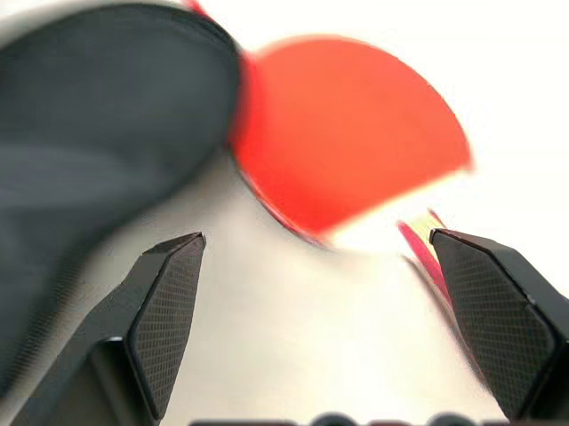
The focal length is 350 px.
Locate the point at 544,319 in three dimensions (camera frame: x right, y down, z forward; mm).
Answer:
(46, 18, 60)

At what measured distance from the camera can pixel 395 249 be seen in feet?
0.68

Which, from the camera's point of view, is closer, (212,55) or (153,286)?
(153,286)

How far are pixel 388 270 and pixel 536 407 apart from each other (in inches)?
5.65

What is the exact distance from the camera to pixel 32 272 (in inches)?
6.30

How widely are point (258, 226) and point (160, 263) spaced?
12.5 cm

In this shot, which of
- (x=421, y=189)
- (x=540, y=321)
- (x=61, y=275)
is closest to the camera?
(x=540, y=321)

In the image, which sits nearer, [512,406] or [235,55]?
[512,406]

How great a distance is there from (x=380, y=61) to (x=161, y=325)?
0.823 feet

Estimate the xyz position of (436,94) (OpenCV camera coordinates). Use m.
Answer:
(0.113, -0.086, 0.252)

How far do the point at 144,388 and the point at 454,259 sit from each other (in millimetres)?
79

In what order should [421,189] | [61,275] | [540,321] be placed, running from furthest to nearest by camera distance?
[421,189] → [61,275] → [540,321]

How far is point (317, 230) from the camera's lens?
0.637 ft

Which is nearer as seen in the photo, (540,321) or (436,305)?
(540,321)

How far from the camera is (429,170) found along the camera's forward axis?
8.73 inches

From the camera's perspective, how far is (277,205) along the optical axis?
0.20 m

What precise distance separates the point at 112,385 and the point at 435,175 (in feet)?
0.69

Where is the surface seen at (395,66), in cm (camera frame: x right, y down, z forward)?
(8.5, -11.0, 25.8)

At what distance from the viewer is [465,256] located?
86mm

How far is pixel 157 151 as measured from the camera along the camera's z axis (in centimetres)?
20.1

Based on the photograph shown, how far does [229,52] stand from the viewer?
0.786 ft

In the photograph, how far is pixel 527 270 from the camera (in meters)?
0.07

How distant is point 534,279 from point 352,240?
13.4 centimetres
